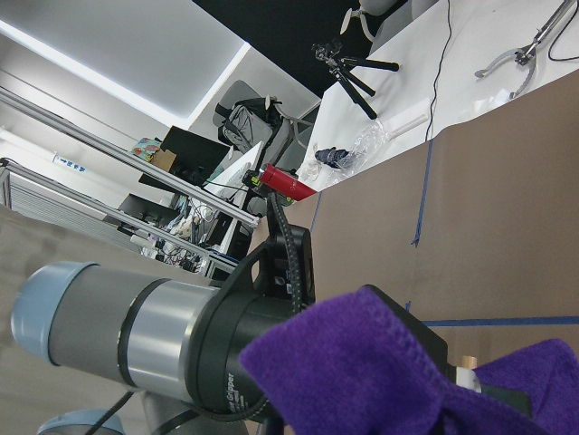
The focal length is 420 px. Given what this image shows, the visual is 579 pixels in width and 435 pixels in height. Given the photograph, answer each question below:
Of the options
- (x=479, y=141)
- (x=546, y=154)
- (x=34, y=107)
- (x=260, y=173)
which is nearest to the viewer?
(x=546, y=154)

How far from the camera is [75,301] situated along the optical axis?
29.8cm

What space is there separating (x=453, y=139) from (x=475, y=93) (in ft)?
0.805

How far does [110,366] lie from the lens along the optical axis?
286 mm

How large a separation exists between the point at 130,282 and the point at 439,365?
0.218 m

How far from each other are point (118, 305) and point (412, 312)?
558 mm

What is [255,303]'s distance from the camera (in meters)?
0.277

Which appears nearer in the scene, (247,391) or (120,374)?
(247,391)

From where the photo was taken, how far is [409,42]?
54.95 inches

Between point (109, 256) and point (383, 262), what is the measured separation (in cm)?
136.4

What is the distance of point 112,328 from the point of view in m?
0.284

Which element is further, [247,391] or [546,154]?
[546,154]

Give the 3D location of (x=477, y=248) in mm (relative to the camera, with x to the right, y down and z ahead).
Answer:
(299, 52, 671)

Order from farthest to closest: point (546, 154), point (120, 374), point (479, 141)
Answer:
point (479, 141) → point (546, 154) → point (120, 374)

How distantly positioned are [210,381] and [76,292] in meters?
0.123

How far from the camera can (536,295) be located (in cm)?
55.7

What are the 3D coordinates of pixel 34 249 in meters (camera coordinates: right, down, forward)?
(-1.021, 0.134, 1.667)

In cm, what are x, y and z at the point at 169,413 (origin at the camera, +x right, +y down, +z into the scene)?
(-9.7, 15.9, 33.7)

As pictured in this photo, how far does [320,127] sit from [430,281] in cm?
111.1

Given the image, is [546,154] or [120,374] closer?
[120,374]

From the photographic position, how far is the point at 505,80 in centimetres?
93.3

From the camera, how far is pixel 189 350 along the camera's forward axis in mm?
263

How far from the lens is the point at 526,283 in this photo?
57.6cm
